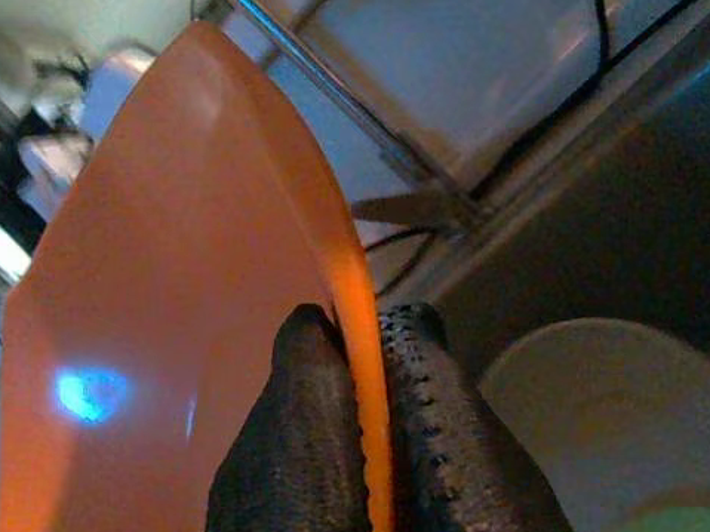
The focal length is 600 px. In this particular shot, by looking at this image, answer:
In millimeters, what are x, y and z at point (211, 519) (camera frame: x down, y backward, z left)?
(27, -60, 15)

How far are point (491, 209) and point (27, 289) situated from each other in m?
0.338

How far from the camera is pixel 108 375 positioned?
8.21 inches

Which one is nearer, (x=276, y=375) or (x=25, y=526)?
(x=276, y=375)

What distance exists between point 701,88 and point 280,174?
36.9 centimetres

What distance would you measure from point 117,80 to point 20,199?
0.665 feet

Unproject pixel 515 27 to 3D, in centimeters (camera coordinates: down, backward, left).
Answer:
(-18.3, -46.9, -12.2)

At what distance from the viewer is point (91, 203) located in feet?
0.660

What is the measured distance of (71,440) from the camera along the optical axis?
20.9cm

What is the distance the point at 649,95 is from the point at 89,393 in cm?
37.5

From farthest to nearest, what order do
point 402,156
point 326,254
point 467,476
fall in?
point 402,156 > point 326,254 > point 467,476

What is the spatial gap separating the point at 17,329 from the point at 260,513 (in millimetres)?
205

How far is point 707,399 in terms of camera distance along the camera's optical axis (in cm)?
34.1

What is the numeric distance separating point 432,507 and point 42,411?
0.665 feet

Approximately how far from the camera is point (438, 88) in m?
0.485

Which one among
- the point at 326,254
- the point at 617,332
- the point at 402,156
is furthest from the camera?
the point at 402,156

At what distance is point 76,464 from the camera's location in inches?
8.07

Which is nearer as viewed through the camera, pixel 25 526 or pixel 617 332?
pixel 25 526

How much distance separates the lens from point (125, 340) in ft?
0.662

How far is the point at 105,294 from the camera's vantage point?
204 mm

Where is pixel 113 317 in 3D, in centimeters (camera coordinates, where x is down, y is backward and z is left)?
(1.9, -20.3, 8.6)

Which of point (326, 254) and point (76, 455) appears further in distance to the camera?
point (76, 455)

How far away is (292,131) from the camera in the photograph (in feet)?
0.337
